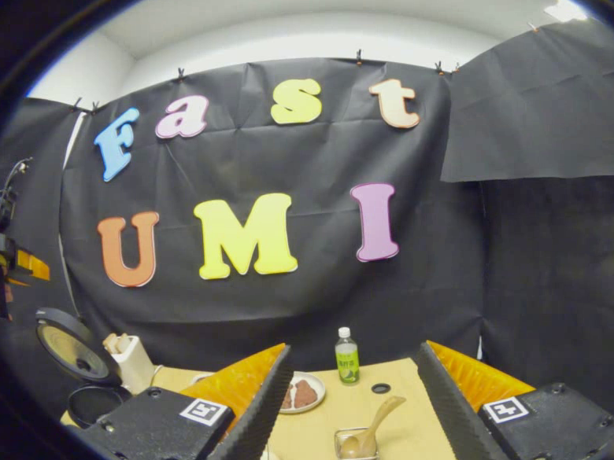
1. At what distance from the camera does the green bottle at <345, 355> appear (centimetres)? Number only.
59.6
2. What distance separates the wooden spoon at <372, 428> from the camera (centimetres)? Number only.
30.9
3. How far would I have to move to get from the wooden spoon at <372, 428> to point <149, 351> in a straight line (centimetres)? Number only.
92.7
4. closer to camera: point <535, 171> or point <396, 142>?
point <535, 171>
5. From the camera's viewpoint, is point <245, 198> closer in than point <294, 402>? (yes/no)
no
